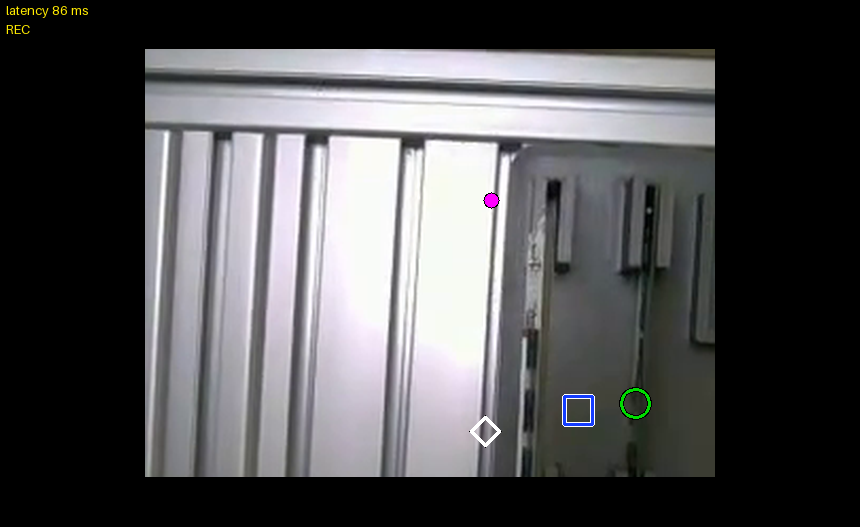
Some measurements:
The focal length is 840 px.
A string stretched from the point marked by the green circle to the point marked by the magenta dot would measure 9.9 centimeters.
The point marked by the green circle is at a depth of 31.5 centimeters.
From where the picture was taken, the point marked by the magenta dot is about 34.3 centimeters away.
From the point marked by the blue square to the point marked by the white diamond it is 3.9 centimeters.
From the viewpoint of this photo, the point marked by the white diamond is 33.0 centimeters away.
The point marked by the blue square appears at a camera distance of 31.7 centimeters.
